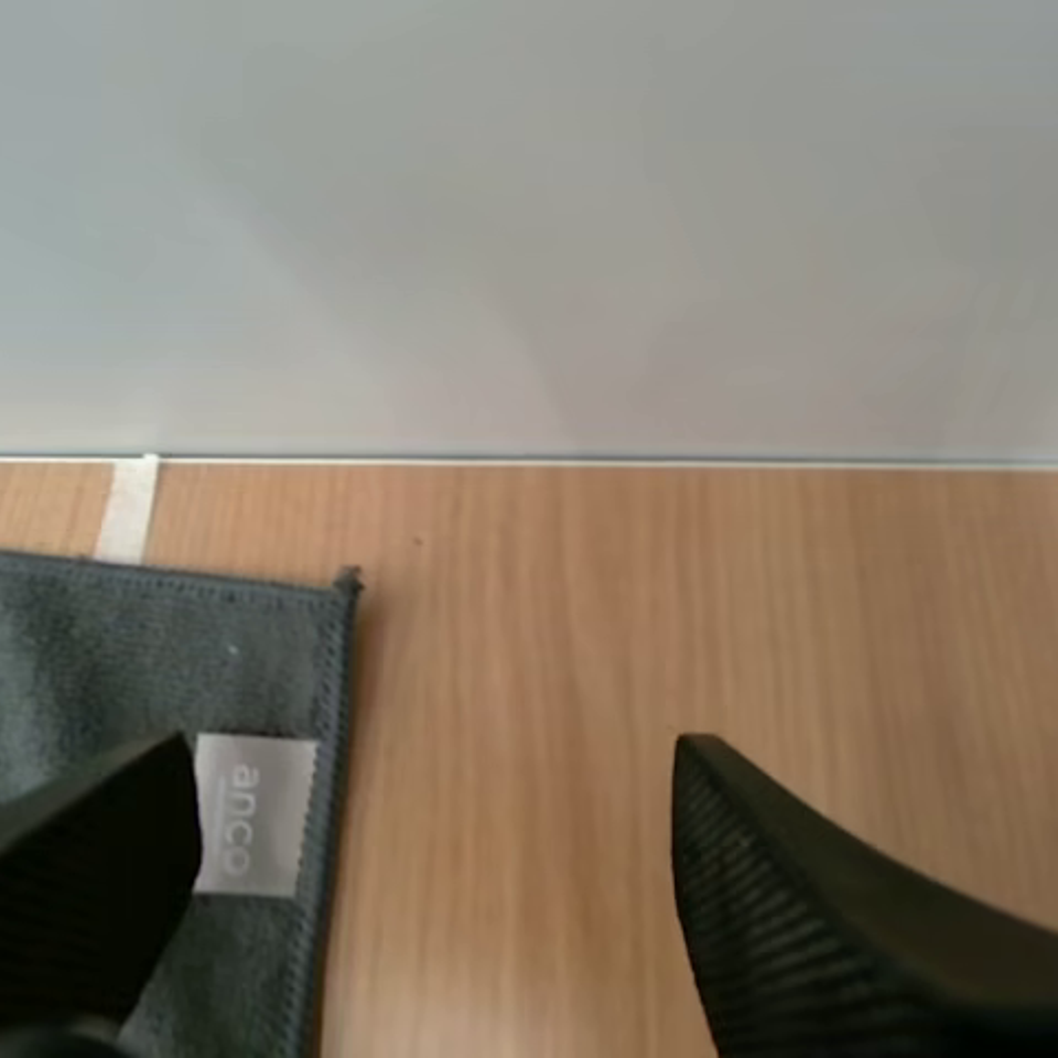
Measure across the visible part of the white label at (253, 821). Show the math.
Real size ≈ 3.2 cm
Edges: (249, 896), (258, 738)
Apparent size = √((258 − 249)² + (896 − 738)²) = 158 px
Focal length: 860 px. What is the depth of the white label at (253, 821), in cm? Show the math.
Distance = focal length × real size ÷ apparent size = 860 × 3.2 ÷ 158 = 17.4 cm
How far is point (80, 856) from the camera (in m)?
0.088
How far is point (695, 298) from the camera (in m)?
0.138
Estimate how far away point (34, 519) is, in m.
0.209
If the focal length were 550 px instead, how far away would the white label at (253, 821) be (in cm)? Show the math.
Distance = focal length × real size ÷ apparent size = 550 × 3.2 ÷ 158 = 11.1 cm
